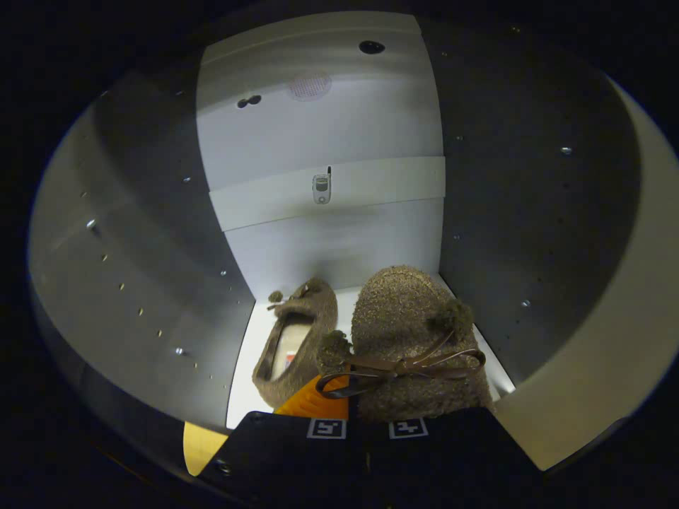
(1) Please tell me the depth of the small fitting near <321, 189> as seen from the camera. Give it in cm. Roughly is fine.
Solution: 32cm
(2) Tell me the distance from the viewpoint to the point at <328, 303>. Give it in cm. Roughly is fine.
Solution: 30cm
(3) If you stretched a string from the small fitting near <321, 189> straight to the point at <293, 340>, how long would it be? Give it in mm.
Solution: 236mm
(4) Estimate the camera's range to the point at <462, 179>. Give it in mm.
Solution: 249mm
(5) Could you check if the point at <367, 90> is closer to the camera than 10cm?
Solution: nope
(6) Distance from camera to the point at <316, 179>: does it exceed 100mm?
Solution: yep
